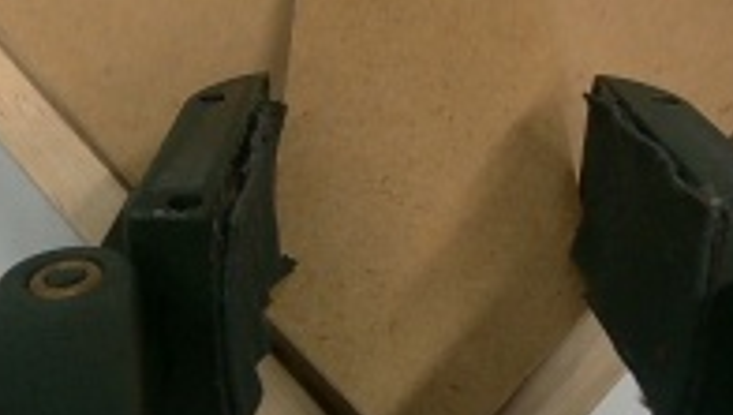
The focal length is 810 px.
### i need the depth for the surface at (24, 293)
About 6.8 cm

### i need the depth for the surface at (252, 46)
About 11.1 cm

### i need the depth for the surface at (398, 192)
About 9.8 cm

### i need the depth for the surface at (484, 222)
About 9.8 cm

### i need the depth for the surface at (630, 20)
About 12.7 cm

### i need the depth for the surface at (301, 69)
About 10.2 cm

